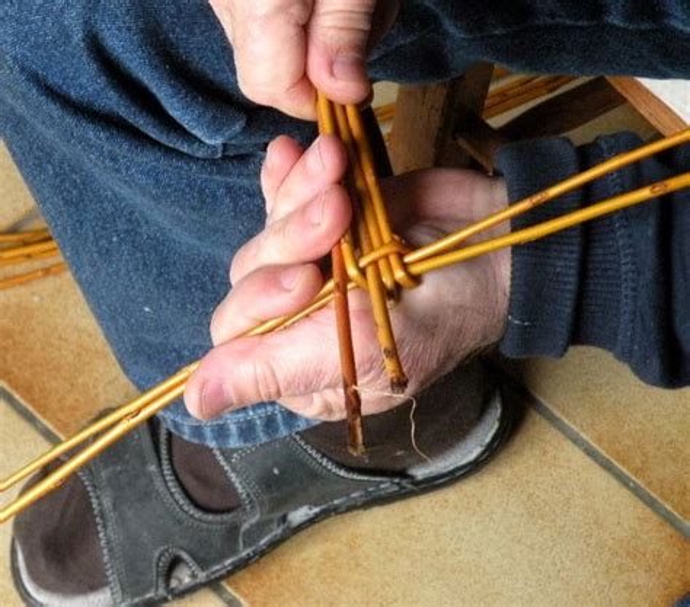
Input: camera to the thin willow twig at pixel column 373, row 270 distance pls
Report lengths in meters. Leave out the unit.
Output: 0.609
